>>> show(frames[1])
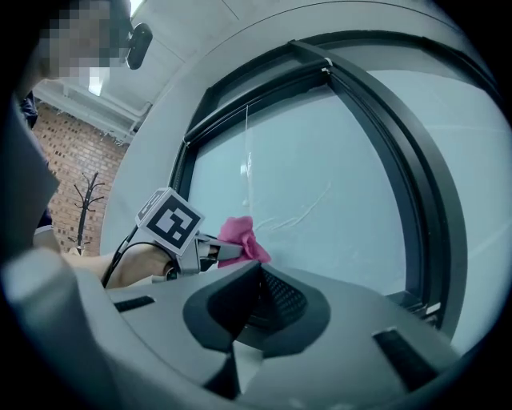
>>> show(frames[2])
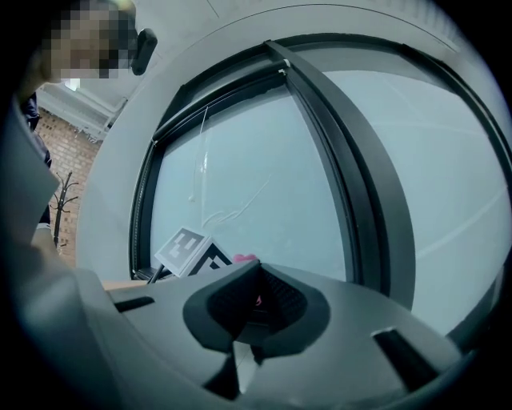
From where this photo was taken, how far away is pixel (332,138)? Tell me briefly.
Roughly 218 millimetres.

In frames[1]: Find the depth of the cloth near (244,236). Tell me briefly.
Maybe 247 millimetres.

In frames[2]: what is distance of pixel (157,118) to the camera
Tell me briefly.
619 millimetres from the camera.

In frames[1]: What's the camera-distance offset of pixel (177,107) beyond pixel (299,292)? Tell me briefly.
585 millimetres behind.

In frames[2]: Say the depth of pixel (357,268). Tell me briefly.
Its depth is about 170 millimetres.

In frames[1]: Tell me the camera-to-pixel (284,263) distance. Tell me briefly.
The camera is 278 millimetres from pixel (284,263).

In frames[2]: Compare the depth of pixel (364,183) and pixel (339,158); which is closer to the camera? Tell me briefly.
Pixel (364,183) is closest.

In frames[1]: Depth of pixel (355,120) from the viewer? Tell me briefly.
Around 265 millimetres.

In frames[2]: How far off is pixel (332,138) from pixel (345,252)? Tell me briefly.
It's about 248 millimetres.

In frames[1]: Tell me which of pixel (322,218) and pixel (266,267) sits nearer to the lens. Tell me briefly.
That's pixel (266,267).

